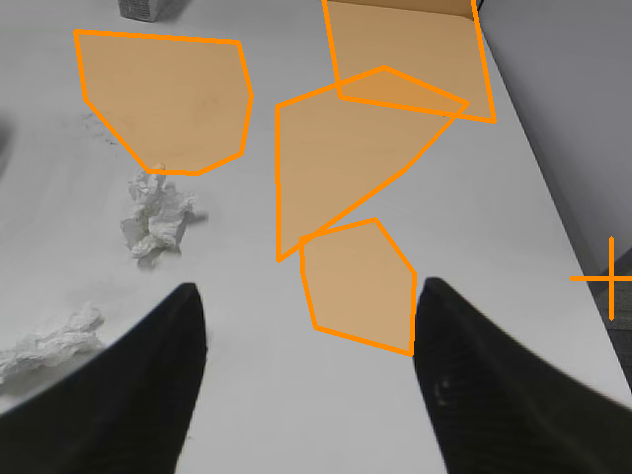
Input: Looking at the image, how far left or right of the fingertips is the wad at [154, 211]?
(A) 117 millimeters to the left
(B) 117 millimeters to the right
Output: A
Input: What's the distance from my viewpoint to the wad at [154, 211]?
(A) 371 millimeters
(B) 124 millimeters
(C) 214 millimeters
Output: A
